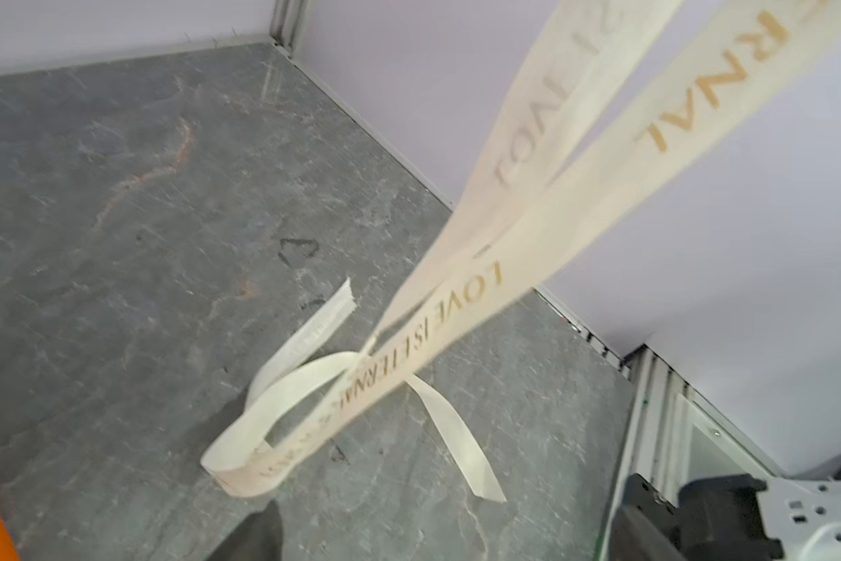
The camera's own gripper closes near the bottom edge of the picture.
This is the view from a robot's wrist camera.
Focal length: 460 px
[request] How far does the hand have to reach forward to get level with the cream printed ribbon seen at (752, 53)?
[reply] About 0.052 m.
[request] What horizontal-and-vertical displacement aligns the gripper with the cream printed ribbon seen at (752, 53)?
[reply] 0.074 m to the right and 0.084 m up, then it's aligned.
